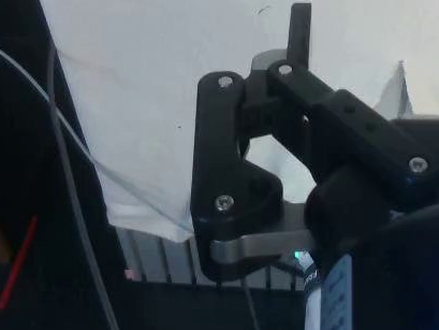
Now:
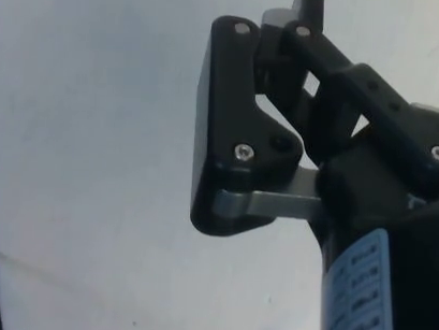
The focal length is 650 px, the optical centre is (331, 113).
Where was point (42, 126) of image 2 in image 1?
out of view
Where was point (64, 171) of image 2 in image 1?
[99, 3]
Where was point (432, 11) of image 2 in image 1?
out of view
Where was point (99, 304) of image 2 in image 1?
[149, 115]
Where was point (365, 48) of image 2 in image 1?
out of view
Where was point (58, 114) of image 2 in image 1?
out of view
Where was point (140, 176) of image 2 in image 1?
[153, 2]
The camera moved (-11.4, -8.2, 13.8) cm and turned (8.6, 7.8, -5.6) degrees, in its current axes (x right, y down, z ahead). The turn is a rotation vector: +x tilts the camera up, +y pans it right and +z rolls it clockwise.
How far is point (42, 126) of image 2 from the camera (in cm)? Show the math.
In image 1: out of view, so can't triangulate
Estimated depth ~ 46.6 cm
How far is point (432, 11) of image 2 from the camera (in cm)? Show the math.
In image 1: out of view, so can't triangulate
Estimated depth ~ 40.7 cm
